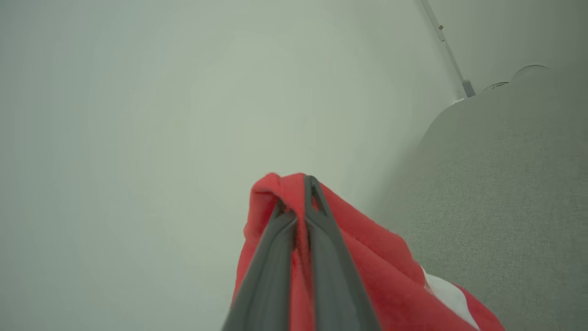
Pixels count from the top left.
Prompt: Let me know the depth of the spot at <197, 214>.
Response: Roughly 15.6in.

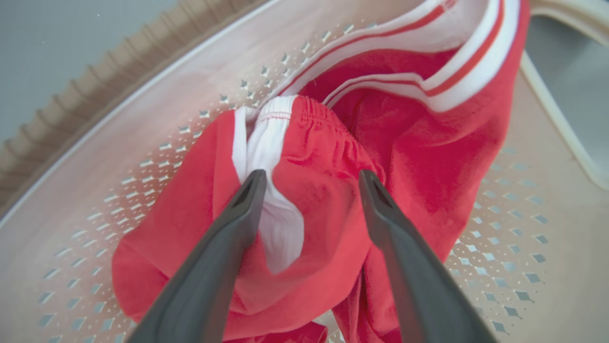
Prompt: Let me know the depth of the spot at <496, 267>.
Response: Roughly 6.2in.

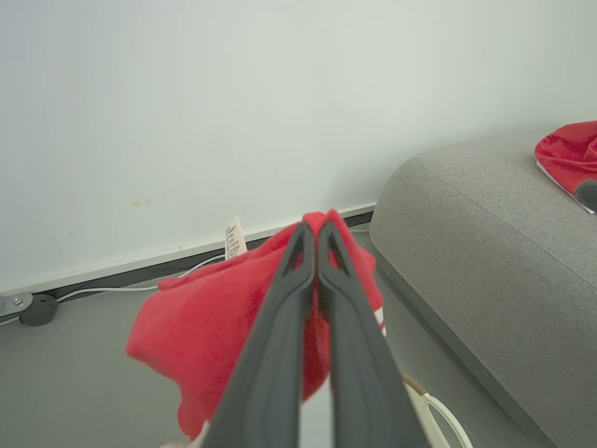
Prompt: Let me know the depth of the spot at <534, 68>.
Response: Roughly 28.3in.

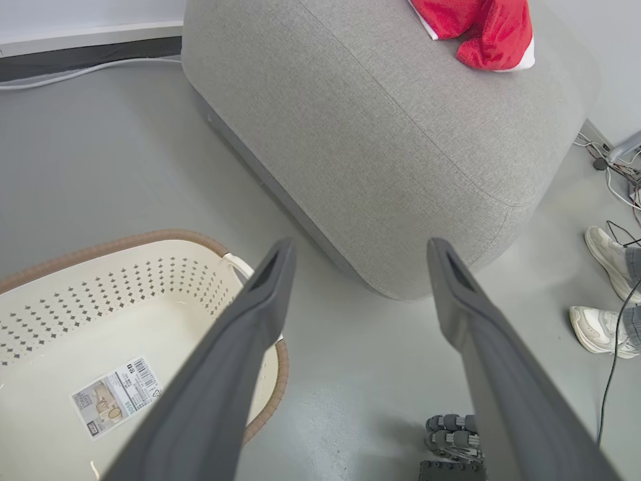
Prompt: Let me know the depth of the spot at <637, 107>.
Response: Roughly 50.6in.

